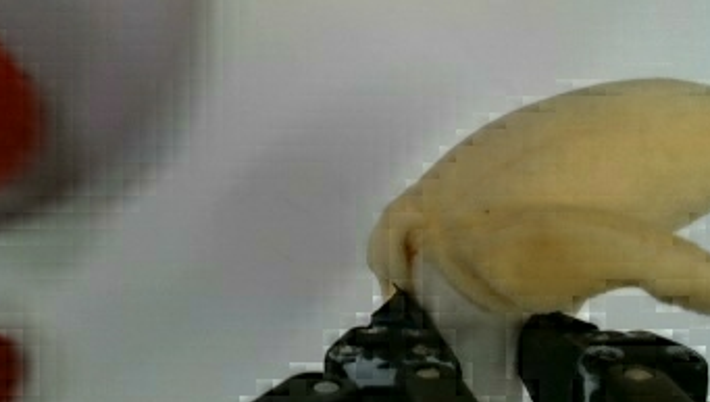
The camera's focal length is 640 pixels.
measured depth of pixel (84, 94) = 10.7 inches
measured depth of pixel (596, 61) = 10.8 inches
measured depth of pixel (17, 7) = 10.7 inches
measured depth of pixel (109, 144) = 10.7 inches
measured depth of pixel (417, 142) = 10.7 inches
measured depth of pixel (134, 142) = 10.7 inches
